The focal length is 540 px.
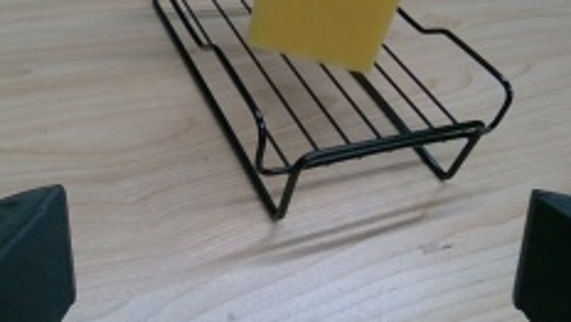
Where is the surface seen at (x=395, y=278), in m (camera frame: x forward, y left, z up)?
(0.248, -0.050, -0.054)

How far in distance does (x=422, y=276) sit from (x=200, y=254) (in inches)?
4.08

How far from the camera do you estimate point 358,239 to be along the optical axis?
0.849ft

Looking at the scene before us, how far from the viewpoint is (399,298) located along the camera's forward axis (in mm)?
240

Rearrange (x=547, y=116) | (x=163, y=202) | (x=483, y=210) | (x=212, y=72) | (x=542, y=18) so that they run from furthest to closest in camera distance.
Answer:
(x=542, y=18)
(x=547, y=116)
(x=212, y=72)
(x=483, y=210)
(x=163, y=202)

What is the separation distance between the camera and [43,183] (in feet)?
0.770

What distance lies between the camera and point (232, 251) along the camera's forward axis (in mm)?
235

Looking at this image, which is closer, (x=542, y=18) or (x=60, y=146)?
(x=60, y=146)

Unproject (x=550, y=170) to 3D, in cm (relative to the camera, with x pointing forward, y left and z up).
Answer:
(33.4, -15.8, -0.6)

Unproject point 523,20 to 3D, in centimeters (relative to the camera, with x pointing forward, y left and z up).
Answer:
(47.5, -20.0, 11.9)

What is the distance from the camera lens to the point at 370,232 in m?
0.264

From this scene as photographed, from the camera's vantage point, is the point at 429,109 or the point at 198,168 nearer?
the point at 198,168

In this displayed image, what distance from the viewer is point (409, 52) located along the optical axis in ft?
1.287

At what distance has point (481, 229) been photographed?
0.931 ft

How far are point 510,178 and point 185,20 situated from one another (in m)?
0.212

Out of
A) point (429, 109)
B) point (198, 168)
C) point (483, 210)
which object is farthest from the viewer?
point (429, 109)

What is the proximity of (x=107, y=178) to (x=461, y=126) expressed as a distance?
170 mm

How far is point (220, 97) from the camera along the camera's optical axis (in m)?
0.307

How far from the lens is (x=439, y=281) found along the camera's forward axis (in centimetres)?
25.3

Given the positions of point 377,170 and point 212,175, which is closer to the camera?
point 212,175

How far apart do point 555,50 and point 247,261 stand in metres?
0.343

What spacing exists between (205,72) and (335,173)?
0.101 m

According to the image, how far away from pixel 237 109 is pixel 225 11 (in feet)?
0.338
